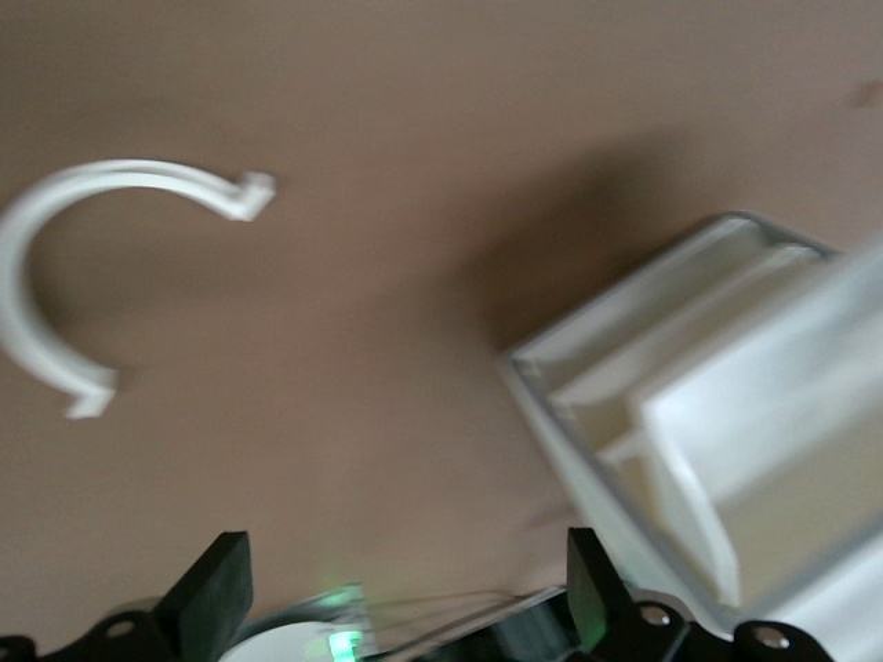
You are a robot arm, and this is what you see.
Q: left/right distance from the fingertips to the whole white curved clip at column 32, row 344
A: 9 inches left
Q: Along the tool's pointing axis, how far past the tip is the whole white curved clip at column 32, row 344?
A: 6 inches
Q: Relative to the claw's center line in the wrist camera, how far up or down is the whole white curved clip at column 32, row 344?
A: 2 inches up
